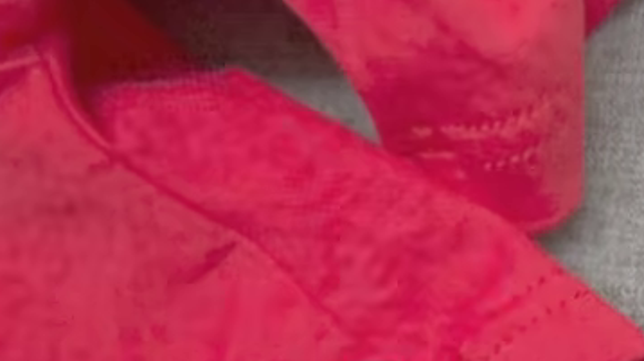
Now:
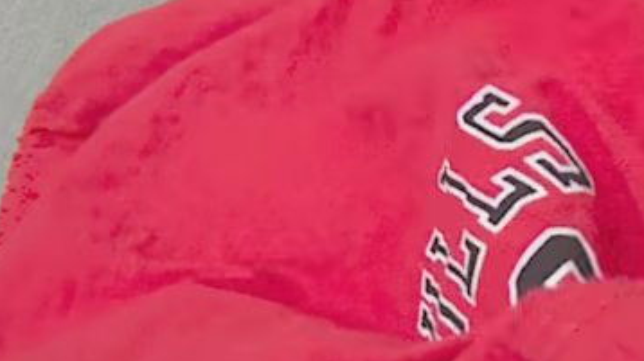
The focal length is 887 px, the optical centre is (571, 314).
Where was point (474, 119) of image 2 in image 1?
out of view
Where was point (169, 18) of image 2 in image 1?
out of view
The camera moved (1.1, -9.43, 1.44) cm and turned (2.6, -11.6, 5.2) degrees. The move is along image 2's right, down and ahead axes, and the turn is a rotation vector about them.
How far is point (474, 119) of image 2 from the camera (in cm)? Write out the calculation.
Same point in image 1: out of view, so can't triangulate
Estimated depth ≈ 14.2 cm
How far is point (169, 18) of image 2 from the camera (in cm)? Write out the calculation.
Same point in image 1: out of view, so can't triangulate
Estimated depth ≈ 21.1 cm
